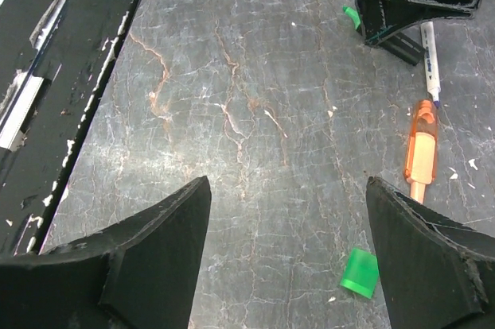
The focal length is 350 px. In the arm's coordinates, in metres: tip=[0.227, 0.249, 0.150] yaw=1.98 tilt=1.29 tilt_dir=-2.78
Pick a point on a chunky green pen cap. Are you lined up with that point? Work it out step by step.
Chunky green pen cap: pixel (360, 275)
Where the gripper would land if lowered straight down: (265, 233)
Gap right in the image ≈ 0.071 m
Gap up in the image ≈ -0.032 m
Image right, in the arm's axes = (cos(yaw), sin(yaw)) = (cos(1.98), sin(1.98)) = (-0.398, 0.917)
Image up, in the arm's axes = (-sin(yaw), cos(yaw)) = (-0.917, -0.398)
Move = gap right × image right + gap up × image up = 0.071 × (-0.398, 0.917) + (-0.032) × (-0.917, -0.398) = (0.001, 0.078) m
New position = tip + move = (0.227, 0.249) + (0.001, 0.078) = (0.228, 0.327) m
Length of the move = √(0.001² + 0.078²) = 0.078 m
Lined up (within 0.02 m)? 0.078 ≥ 0.02, so no
